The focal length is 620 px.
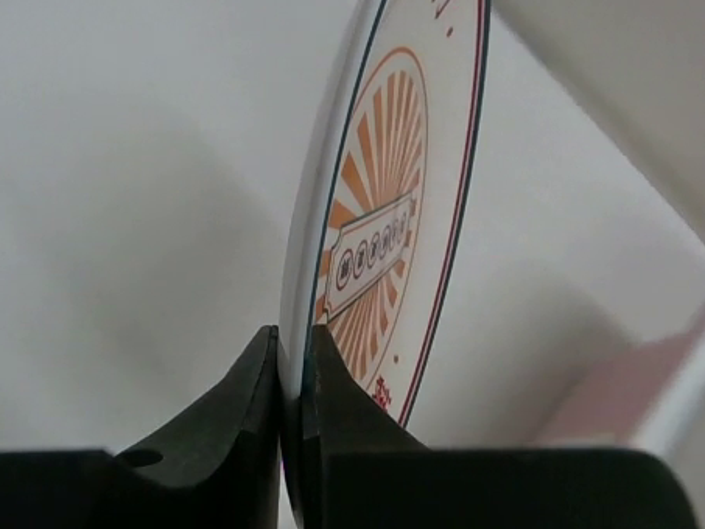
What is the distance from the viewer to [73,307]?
1.218 feet

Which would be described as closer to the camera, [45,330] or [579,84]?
[45,330]

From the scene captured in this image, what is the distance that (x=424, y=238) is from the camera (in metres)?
0.23

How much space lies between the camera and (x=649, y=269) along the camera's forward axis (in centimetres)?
51.0

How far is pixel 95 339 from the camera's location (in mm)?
370

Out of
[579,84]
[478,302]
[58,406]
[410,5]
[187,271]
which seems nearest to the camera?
[410,5]

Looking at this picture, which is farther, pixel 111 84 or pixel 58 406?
pixel 111 84

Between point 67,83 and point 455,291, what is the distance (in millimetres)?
306

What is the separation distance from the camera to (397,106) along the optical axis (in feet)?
0.55

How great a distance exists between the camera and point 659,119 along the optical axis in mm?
498

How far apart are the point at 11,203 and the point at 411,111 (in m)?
0.30

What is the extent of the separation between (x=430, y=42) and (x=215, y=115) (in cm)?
28.7

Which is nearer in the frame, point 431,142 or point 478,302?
point 431,142

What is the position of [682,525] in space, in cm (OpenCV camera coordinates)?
(1.8, 1.4, 3.4)

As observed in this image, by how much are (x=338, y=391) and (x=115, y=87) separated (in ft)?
1.25

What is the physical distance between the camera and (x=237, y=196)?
0.42 meters

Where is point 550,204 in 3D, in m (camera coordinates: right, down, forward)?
(0.157, -0.048, 0.498)

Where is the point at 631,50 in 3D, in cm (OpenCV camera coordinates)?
(21.2, -16.3, 47.7)

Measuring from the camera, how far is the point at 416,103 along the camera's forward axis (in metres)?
0.18

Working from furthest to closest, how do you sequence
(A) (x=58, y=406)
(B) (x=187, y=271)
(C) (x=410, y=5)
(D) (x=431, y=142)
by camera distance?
(B) (x=187, y=271), (A) (x=58, y=406), (D) (x=431, y=142), (C) (x=410, y=5)

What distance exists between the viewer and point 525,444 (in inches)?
16.61

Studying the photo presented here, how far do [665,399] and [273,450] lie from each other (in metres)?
0.27

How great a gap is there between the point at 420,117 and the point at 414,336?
91 millimetres
